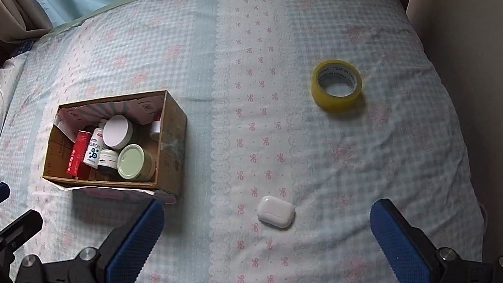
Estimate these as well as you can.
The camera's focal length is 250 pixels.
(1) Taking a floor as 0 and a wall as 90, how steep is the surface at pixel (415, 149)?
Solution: 0 degrees.
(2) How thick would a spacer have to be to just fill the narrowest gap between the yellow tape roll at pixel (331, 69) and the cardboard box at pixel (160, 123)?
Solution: 236 mm.
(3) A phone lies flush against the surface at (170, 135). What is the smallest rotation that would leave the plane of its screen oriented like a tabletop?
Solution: 88 degrees.
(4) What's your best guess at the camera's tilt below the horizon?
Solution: 67 degrees.
